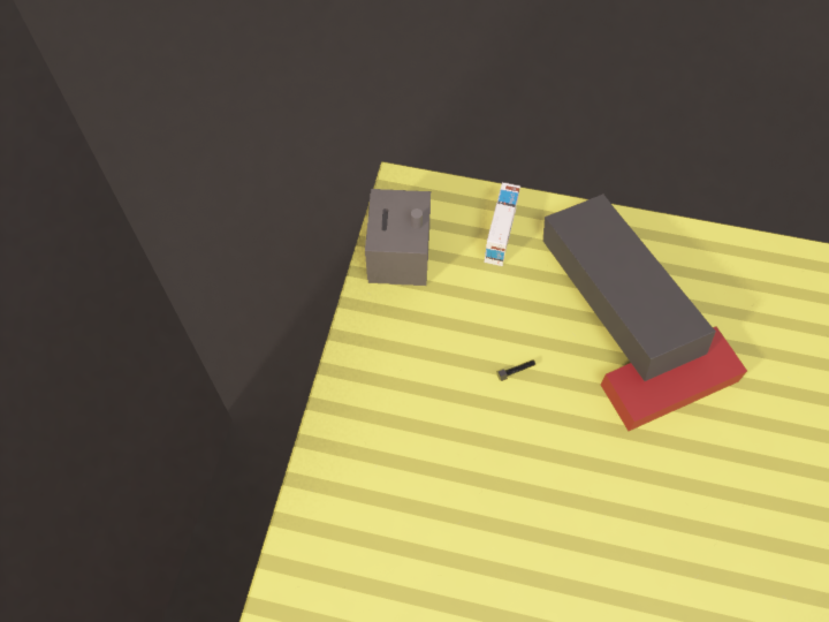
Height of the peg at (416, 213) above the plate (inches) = 0.7
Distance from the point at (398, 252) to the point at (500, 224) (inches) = 3.9
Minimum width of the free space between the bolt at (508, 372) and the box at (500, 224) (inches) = 3.9
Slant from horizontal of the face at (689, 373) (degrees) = 0
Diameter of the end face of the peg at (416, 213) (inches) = 0.4
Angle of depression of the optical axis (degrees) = 62
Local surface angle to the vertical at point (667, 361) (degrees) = 9
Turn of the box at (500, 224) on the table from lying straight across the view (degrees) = 76
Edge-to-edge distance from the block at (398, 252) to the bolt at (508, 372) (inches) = 4.1
